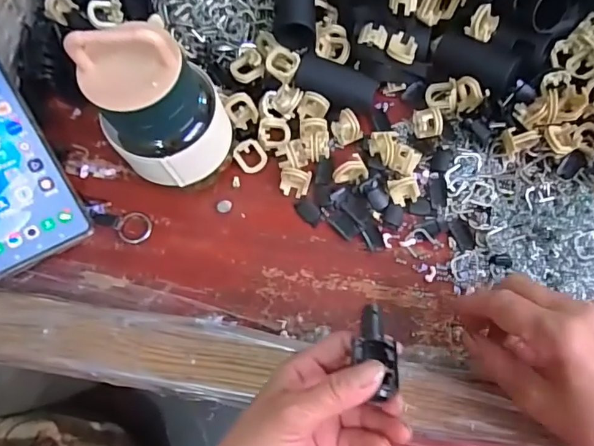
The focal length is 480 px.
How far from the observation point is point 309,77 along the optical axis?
0.369 meters

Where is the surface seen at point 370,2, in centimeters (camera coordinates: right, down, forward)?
(5.7, -16.6, 36.6)

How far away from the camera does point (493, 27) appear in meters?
0.362

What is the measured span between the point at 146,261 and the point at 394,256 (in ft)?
0.604

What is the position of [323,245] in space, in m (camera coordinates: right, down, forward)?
(0.021, 0.017, 0.357)

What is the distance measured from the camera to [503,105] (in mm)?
354

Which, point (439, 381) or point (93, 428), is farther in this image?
point (93, 428)

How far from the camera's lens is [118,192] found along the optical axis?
38.9 centimetres

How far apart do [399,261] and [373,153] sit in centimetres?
8.7

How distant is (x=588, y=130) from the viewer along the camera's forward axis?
337 mm

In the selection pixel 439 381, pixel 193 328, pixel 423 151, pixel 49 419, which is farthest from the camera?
pixel 49 419

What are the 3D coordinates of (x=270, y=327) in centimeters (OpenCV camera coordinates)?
(-1.8, 7.4, 33.9)

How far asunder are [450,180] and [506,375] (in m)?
0.157

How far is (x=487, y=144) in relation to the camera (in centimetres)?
35.6

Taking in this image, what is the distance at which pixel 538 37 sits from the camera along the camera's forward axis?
350mm

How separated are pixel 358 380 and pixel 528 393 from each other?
94 millimetres

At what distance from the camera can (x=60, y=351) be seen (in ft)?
1.085

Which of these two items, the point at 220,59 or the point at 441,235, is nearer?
the point at 441,235

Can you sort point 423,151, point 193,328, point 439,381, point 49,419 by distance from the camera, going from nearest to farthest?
point 439,381 < point 193,328 < point 423,151 < point 49,419

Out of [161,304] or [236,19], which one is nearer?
[161,304]

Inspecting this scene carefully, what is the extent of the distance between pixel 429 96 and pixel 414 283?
6.01 inches

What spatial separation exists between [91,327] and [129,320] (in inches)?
1.07

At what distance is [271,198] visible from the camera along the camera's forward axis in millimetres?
372
